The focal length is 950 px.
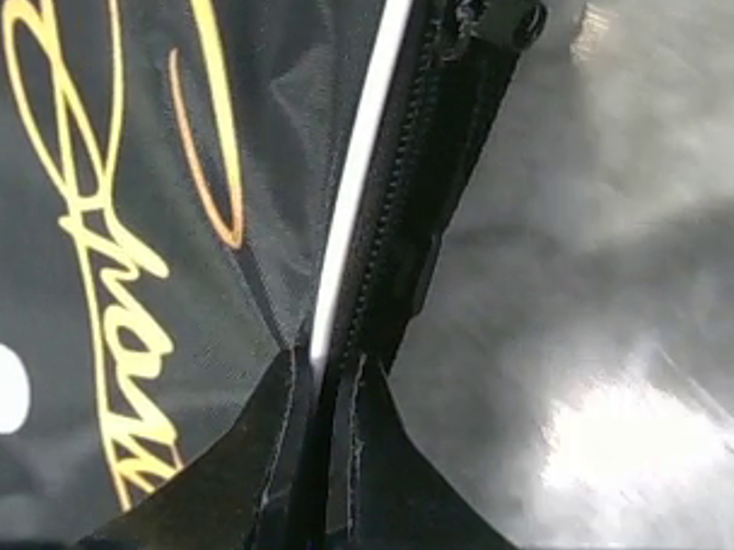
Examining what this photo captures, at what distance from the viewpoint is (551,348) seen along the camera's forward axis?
175 millimetres

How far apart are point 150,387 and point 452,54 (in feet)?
0.297

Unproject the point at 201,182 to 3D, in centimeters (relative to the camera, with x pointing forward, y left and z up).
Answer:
(16.4, 2.9, 1.6)

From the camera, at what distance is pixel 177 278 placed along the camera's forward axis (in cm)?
17.3

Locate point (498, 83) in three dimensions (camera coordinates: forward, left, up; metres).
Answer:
(0.143, -0.020, 0.029)

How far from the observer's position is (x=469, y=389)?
0.185 metres

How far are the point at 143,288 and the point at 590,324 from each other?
3.25 inches

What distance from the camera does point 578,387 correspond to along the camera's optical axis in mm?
175

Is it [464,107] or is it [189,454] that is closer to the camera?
[464,107]

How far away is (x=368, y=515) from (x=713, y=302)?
3.81 inches

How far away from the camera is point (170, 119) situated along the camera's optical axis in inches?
6.52

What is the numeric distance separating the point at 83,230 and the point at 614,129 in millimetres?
101

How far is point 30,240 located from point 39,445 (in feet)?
0.150

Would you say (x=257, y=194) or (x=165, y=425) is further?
(x=165, y=425)

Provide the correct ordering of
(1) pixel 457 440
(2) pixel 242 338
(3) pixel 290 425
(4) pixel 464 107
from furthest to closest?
(1) pixel 457 440
(2) pixel 242 338
(4) pixel 464 107
(3) pixel 290 425

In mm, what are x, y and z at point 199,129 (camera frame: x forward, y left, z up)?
(162, 29, 25)

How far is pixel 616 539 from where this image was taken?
0.590ft

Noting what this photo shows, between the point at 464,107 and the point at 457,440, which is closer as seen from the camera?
the point at 464,107

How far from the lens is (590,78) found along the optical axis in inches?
6.25

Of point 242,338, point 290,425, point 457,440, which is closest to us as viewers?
point 290,425

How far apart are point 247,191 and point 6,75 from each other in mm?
63

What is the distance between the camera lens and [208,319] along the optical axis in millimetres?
171

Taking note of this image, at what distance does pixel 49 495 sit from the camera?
0.208m
